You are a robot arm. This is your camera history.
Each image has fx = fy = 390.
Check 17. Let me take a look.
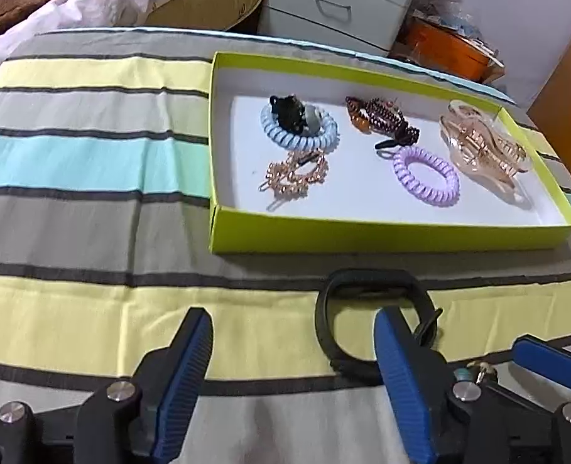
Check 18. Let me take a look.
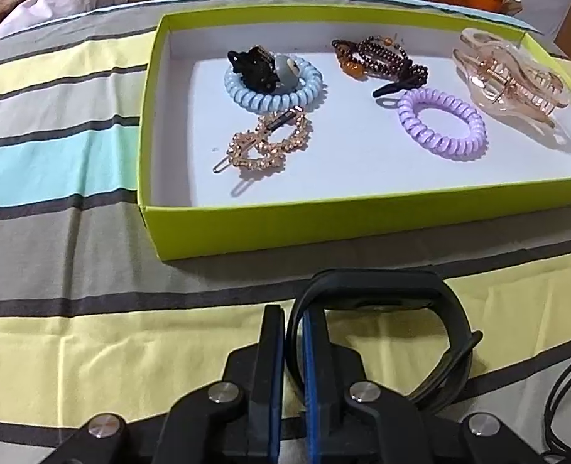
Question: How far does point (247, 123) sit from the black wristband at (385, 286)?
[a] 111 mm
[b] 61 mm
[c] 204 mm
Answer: a

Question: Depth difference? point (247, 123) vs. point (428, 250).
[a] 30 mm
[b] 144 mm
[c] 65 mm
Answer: a

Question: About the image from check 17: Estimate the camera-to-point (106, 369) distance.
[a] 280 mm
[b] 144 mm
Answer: b

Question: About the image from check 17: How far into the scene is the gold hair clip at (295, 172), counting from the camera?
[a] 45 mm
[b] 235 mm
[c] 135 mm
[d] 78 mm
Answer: b

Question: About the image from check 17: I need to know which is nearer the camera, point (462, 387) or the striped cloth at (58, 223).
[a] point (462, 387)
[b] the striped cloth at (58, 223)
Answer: a

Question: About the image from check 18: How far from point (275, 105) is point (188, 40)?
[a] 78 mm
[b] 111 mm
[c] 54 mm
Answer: a

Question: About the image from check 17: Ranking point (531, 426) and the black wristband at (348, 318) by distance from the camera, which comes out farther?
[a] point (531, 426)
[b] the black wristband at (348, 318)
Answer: b

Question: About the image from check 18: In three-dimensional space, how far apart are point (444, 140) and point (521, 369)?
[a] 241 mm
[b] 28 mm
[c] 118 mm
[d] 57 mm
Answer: c

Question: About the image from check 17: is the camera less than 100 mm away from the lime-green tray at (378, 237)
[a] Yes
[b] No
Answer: b

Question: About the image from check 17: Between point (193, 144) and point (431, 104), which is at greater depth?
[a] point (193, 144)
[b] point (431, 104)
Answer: b

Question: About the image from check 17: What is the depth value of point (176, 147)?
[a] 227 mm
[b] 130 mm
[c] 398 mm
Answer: a

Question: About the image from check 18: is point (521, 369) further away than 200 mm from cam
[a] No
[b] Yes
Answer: a

